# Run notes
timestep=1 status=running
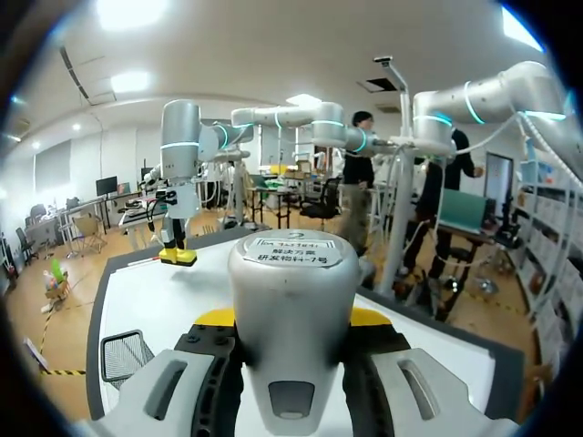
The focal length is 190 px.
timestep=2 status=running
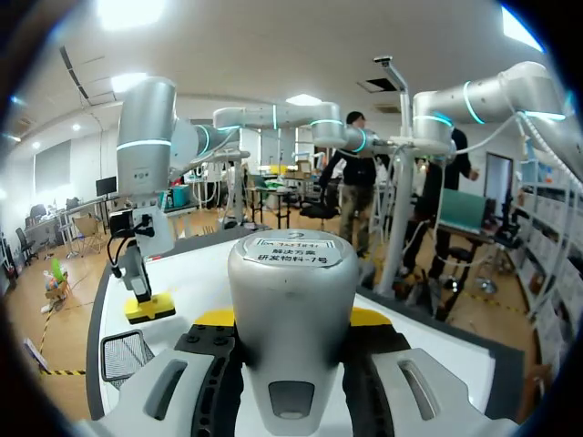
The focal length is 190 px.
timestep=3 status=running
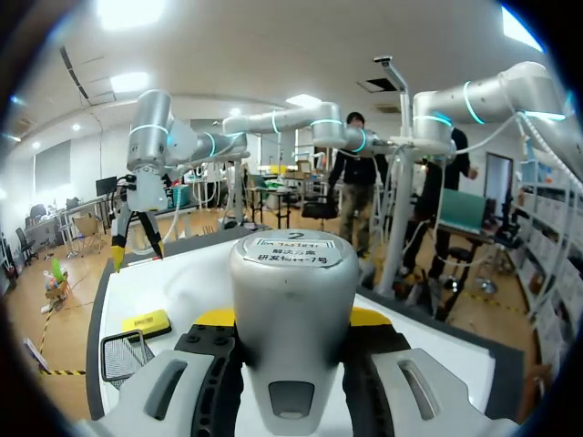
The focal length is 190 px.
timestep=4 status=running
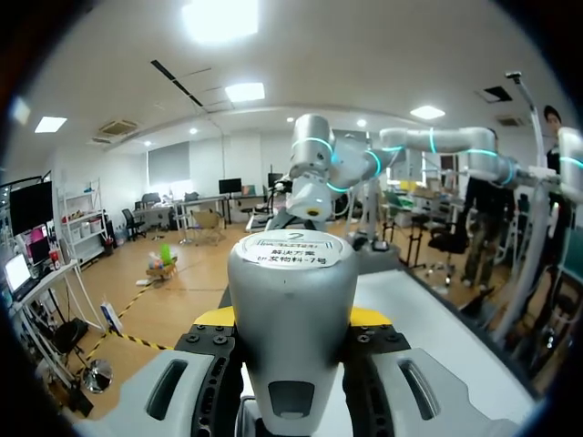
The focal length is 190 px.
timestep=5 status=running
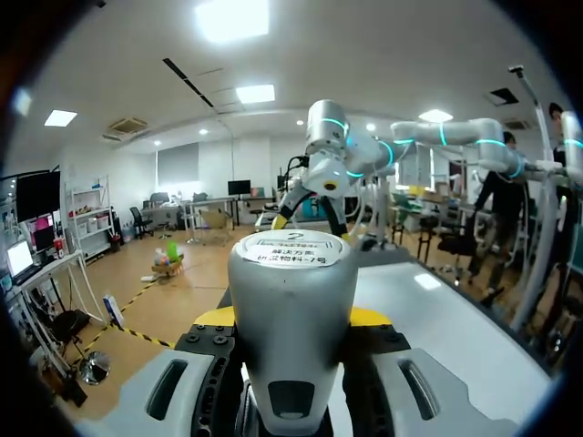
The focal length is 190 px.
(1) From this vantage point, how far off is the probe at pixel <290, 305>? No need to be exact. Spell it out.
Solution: Six centimetres
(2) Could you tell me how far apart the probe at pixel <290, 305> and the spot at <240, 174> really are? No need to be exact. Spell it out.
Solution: Five hundred sixteen centimetres
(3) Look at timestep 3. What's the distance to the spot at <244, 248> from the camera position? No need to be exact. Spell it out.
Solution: Seven centimetres
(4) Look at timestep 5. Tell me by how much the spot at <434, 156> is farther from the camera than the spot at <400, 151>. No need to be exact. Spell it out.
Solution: Three hundred forty-four centimetres
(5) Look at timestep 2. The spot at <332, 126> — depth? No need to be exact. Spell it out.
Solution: Sixty-five centimetres
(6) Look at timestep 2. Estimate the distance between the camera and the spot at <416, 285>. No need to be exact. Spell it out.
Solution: One hundred nine centimetres
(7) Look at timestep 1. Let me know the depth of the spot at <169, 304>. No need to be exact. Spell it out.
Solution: Thirty-five centimetres
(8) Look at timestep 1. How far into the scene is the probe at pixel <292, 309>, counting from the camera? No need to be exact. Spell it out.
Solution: Six centimetres
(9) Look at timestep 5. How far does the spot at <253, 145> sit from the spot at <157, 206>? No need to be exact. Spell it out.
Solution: Three hundred fifteen centimetres
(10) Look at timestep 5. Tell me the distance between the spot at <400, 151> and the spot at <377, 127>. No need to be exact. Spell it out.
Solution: Four hundred forty-five centimetres
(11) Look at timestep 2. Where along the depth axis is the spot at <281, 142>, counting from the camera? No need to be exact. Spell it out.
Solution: Four hundred ninety-four centimetres
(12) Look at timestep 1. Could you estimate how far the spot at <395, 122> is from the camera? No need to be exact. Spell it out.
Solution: Three hundred eighty-one centimetres
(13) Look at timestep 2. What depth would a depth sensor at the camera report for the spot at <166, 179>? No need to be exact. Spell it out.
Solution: Twenty-four centimetres
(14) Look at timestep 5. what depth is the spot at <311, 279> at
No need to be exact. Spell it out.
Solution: Six centimetres
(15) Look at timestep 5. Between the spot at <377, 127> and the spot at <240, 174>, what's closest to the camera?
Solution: The spot at <377, 127>
